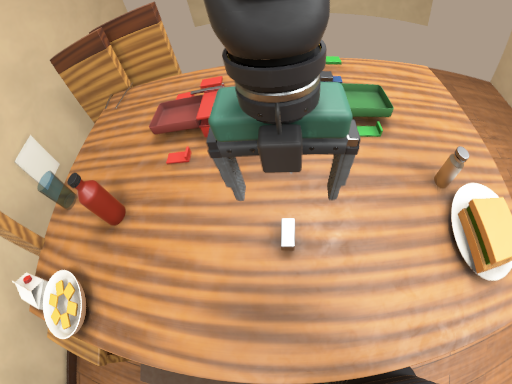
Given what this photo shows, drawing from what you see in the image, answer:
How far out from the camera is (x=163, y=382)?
100.7cm

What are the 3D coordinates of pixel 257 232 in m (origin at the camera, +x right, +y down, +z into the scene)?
(0.003, 0.083, 0.467)

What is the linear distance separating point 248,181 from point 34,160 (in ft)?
5.25

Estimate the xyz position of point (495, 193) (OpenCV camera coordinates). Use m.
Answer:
(0.655, 0.004, 0.386)

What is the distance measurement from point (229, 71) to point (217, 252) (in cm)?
38.6

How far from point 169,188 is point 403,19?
5.93 m

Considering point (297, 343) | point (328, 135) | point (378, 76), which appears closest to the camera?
point (328, 135)

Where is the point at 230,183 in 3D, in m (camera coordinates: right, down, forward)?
(-0.030, -0.010, 0.268)

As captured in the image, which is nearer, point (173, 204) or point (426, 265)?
point (426, 265)

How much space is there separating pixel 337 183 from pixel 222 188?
0.33 metres

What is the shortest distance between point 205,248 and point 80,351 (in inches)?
35.09

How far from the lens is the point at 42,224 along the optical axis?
111.7 centimetres

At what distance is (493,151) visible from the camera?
4.877 ft

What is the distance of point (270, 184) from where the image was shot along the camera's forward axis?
0.52 m

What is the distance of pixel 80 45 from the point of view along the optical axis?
65.7cm

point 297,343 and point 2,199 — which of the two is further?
point 2,199

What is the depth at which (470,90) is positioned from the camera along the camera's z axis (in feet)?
6.58

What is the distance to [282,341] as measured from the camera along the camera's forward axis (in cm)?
34.9

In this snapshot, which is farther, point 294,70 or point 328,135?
point 328,135

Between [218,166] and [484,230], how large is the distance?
0.52m

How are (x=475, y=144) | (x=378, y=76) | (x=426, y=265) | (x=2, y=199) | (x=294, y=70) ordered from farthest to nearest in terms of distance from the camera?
(x=2, y=199) > (x=378, y=76) > (x=475, y=144) > (x=426, y=265) > (x=294, y=70)

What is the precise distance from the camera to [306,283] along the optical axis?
1.310 feet

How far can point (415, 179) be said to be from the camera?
47.2 centimetres
